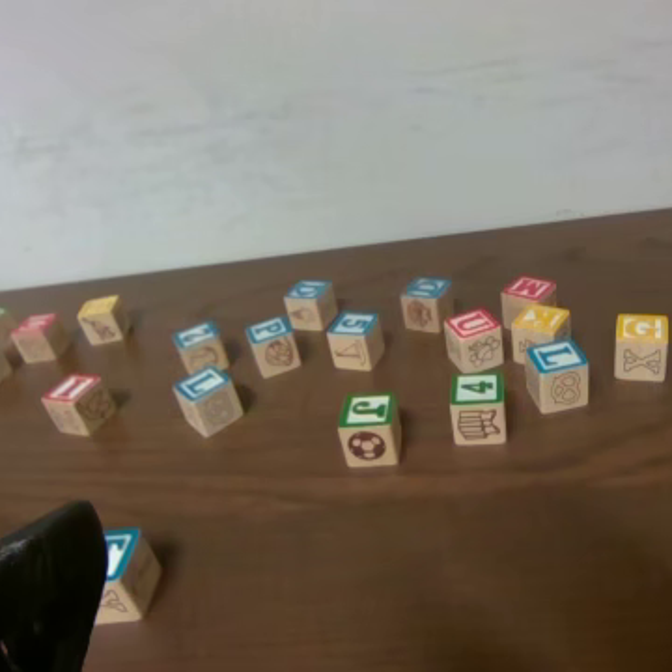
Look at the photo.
1. How far off is the block seen at (x=641, y=329) from the hand's fingertips, in m? Return JSON.
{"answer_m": 0.317}
